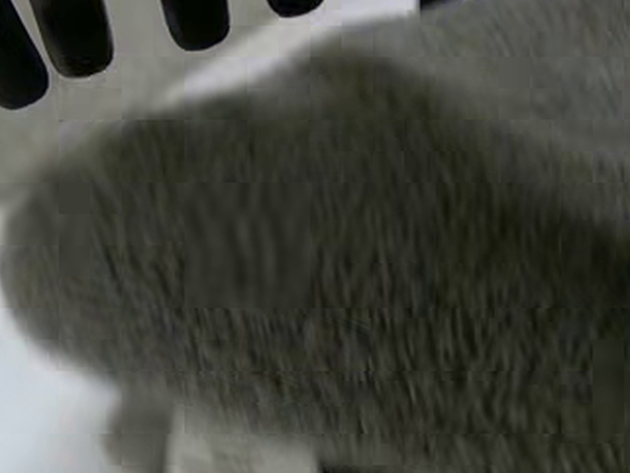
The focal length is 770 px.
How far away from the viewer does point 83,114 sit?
69.2 centimetres

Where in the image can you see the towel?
(468, 316)

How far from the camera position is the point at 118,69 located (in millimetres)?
711

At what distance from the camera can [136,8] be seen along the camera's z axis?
722mm

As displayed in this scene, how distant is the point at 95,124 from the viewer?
2.297ft
